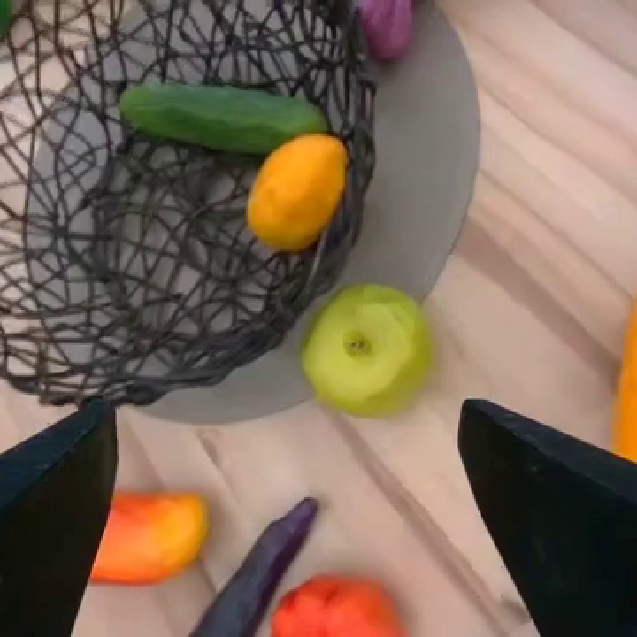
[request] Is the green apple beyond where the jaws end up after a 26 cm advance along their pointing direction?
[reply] no
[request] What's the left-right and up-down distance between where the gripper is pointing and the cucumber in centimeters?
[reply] left by 2.8 cm; up by 5.1 cm
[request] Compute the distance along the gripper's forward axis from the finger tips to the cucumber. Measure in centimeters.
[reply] 32.5 cm
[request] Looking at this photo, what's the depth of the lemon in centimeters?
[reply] 33.0 cm
